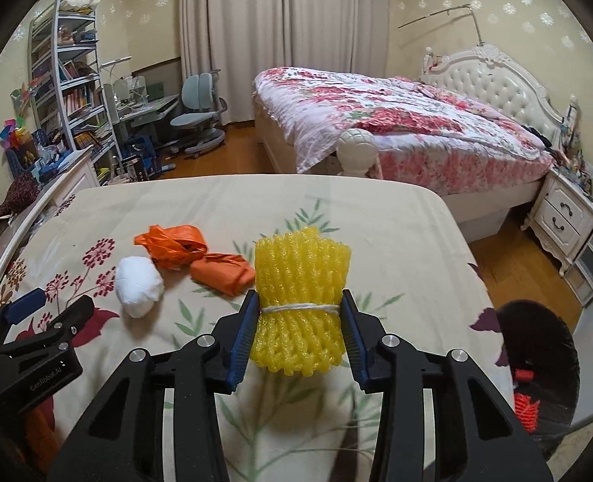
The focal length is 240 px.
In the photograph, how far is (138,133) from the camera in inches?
69.46

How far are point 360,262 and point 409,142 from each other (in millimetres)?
491

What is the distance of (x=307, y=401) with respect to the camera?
12.4cm

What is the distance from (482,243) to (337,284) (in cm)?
145.7

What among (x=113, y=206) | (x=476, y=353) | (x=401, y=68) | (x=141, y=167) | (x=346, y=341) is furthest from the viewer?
(x=401, y=68)

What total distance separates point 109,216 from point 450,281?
1.480 feet

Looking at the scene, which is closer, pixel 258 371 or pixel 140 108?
pixel 258 371

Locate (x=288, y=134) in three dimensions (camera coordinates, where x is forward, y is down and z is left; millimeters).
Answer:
(624, -303, 23)

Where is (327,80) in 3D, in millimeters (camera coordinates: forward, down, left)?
(1331, -1089, -206)

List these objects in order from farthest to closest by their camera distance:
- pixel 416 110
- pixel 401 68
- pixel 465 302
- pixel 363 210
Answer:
pixel 401 68 > pixel 416 110 > pixel 363 210 > pixel 465 302

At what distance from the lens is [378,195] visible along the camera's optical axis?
0.288 meters

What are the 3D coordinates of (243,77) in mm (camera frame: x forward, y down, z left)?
(2124, -1817, 592)

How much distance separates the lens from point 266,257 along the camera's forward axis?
117mm

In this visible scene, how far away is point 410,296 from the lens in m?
0.179

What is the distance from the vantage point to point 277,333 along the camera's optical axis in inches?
3.96

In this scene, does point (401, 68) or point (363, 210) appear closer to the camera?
point (363, 210)

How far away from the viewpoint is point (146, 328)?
0.516 feet

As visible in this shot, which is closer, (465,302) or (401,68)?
(465,302)

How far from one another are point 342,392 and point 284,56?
2.903 m

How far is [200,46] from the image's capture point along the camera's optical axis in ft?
5.624

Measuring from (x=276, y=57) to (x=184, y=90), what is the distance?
3.489ft

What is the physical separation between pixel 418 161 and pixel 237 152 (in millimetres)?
1769

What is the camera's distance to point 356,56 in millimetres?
2197
